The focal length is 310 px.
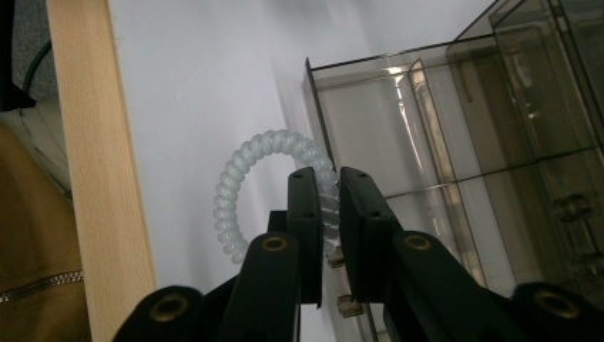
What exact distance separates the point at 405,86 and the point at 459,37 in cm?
4.0

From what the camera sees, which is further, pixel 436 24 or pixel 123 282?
pixel 436 24

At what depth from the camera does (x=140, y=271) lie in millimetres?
183

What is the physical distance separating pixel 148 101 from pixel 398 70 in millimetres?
152

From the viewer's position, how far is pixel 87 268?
0.181 m

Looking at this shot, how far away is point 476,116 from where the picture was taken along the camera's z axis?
0.193 meters

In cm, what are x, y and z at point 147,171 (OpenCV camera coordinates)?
(-8.6, 0.1, 17.2)

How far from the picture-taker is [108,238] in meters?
0.184

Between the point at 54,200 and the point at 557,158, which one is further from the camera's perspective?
the point at 54,200

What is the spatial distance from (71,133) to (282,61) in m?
0.138

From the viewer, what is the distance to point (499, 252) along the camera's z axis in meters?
0.183

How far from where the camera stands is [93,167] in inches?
7.44

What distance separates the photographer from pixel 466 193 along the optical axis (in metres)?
0.187

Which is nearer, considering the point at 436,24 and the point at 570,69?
the point at 570,69

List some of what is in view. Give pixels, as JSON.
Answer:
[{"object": "spiral hair tie", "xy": [231, 207]}]

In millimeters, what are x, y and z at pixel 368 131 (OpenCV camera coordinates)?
(40, -23, 186)

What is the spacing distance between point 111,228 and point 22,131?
16.8cm

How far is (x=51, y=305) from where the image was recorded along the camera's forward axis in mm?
200
